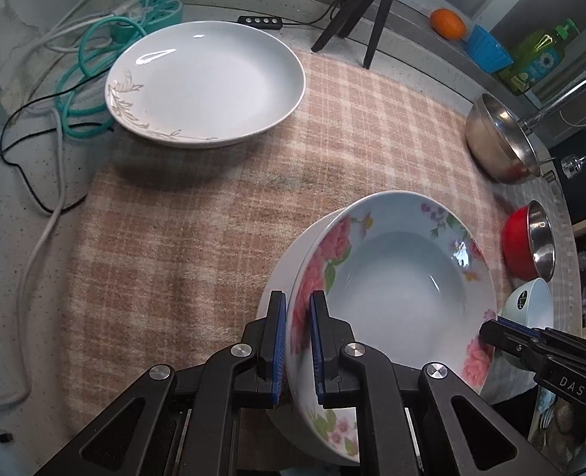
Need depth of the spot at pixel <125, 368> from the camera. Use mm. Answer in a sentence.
It's 139 mm away.
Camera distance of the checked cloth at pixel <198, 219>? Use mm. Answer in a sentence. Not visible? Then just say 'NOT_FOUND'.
Its depth is about 180 mm.
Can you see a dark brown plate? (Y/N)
N.
